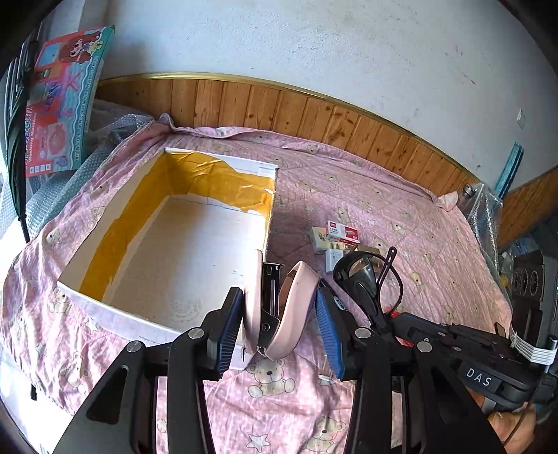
Q: For the log: distance between the surface at (241, 188) and the stapler at (276, 307) (inches)? Round it.
A: Roughly 13 in in a straight line.
Q: Compute the norm of the vector from the surface at (438, 192) to the surface at (319, 92). (Unit: inches) Round it.
A: About 28 in, straight-line.
Q: Is distance camera to the stapler at (276, 307) smaller than 10 in?
A: yes
